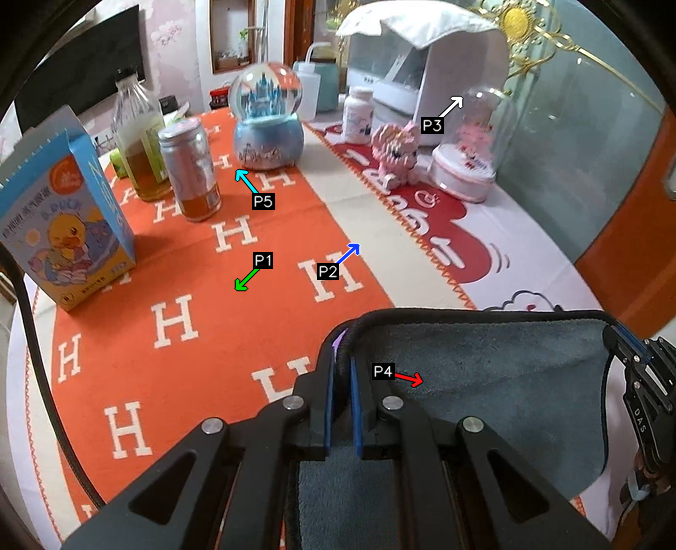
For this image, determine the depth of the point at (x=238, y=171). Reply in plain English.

Its depth is about 328 millimetres.

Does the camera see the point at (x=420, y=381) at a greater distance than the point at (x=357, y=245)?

no

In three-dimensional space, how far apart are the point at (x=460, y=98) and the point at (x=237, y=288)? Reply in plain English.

My estimate is 356 millimetres.

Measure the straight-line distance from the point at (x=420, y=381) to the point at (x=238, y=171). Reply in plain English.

Just about 345 millimetres.

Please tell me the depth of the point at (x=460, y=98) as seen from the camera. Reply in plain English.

247 millimetres.

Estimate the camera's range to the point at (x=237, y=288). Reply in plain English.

About 220 millimetres from the camera.

